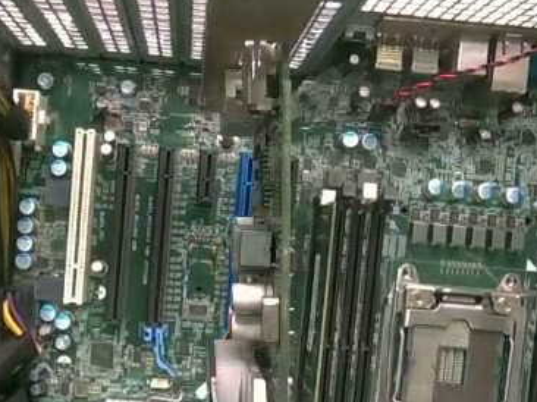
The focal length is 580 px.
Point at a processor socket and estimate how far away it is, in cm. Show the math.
Position in the image: (448, 383)
Endpoints: (380, 359), (519, 371)
Size in the image = sqrt((519 - 380)**2 + (371 - 359)**2) = 140 px
True size ~ 7.5 cm
Distance = focal length * true size / size in the image = 580 * 7.5 / 140 = 31.1 cm
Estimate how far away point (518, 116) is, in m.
0.293
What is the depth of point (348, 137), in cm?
28.8
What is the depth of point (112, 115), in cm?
29.0
